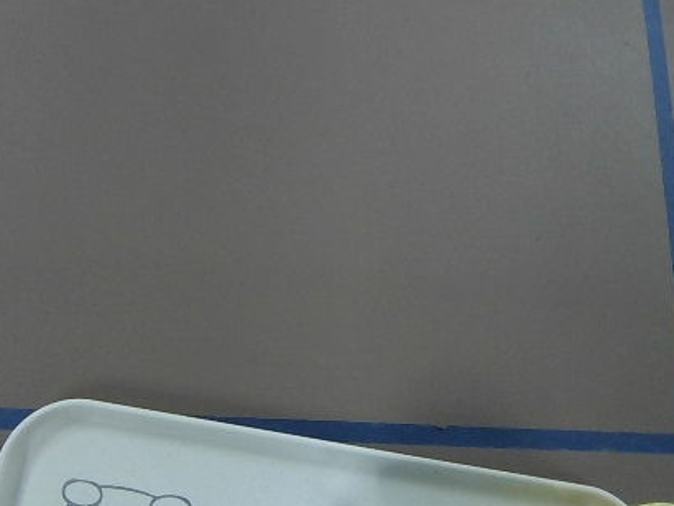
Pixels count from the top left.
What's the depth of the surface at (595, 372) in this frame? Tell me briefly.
From the lens, the surface at (595, 372) is about 40.0 cm away.

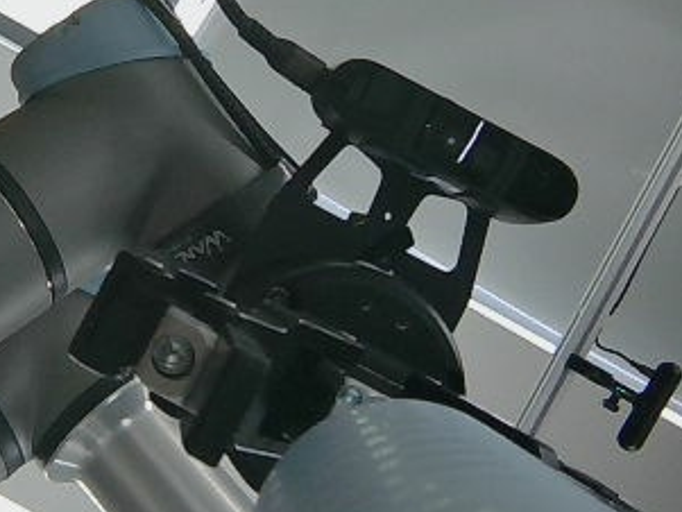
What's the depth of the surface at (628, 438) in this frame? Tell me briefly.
From the lens, the surface at (628, 438) is about 138.4 cm away.

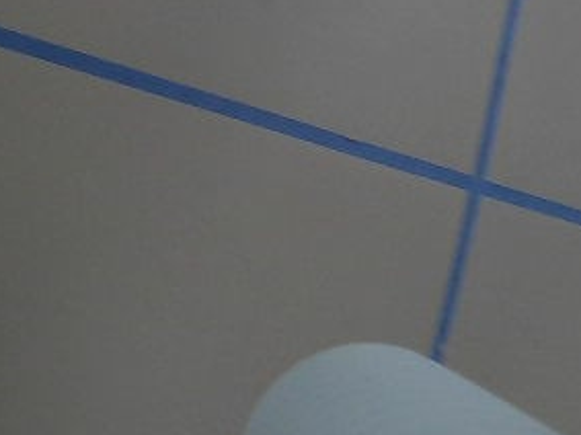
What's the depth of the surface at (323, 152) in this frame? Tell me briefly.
From the lens, the surface at (323, 152) is about 54.8 cm away.

